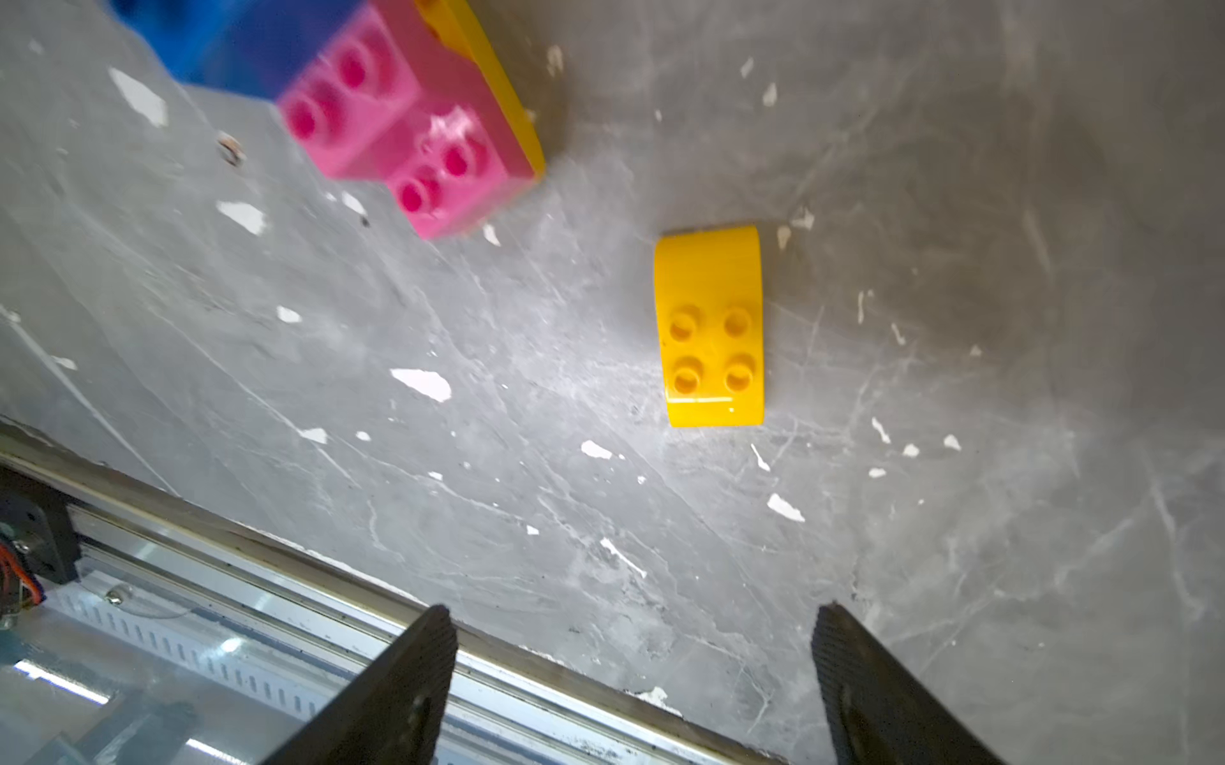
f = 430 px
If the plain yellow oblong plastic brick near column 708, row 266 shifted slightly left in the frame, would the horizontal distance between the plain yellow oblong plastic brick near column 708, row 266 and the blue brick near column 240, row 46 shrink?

yes

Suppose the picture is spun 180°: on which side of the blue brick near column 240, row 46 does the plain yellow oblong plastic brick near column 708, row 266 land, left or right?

left

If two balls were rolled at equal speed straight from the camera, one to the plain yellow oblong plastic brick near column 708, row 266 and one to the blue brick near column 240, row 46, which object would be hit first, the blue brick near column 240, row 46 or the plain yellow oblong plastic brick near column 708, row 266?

the blue brick

